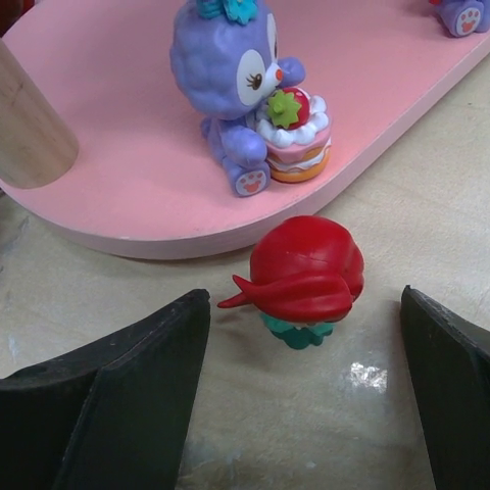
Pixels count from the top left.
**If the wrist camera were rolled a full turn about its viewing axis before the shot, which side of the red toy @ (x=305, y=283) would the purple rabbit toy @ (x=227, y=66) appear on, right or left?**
left

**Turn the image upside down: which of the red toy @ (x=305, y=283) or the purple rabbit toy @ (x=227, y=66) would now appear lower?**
the purple rabbit toy

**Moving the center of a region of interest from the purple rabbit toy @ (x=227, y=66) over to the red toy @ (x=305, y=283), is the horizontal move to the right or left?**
right

